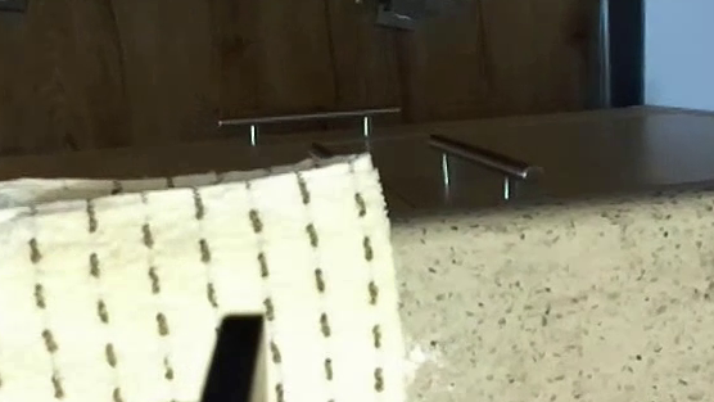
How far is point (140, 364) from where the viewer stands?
1.297 feet

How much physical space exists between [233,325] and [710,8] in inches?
41.94

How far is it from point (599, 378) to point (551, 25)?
0.99 m

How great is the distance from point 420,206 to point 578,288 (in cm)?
8.2

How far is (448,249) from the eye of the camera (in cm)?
41.8

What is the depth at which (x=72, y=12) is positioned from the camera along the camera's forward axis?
126.3 cm

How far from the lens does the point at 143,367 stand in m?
0.40

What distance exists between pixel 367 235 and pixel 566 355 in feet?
0.38

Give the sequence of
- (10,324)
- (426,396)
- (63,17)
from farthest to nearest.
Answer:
(63,17) > (426,396) > (10,324)

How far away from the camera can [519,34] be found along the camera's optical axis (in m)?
1.35

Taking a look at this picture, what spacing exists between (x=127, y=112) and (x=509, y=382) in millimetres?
961

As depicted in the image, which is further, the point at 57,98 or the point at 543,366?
the point at 57,98

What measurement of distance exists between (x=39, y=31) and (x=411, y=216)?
0.98 meters

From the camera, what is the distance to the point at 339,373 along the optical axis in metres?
0.40

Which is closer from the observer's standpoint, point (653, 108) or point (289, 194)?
point (289, 194)

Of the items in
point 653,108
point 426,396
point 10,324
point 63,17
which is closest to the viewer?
point 10,324

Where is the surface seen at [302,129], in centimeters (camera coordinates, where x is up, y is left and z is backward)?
(9.9, 7.6, -130.8)

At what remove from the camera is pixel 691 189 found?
44.2 cm

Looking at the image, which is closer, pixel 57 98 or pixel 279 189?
pixel 279 189

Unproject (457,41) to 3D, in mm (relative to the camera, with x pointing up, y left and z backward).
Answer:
(223, -141, -1339)

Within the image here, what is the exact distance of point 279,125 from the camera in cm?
130.5

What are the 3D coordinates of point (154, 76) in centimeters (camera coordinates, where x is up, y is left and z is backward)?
(16.9, 27.6, -128.7)

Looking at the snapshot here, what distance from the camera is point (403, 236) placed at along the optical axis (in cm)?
41.4
